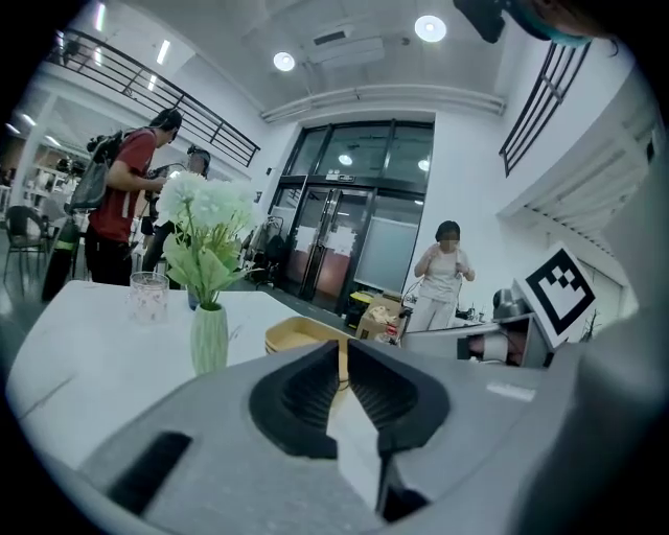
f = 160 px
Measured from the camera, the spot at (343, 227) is 3.08 m away.
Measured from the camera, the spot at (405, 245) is 2.67 m away.
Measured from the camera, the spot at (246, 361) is 0.25 m away.
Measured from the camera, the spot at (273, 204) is 3.81 m away.
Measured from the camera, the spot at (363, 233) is 2.90 m away.
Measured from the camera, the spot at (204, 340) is 0.15 m away.
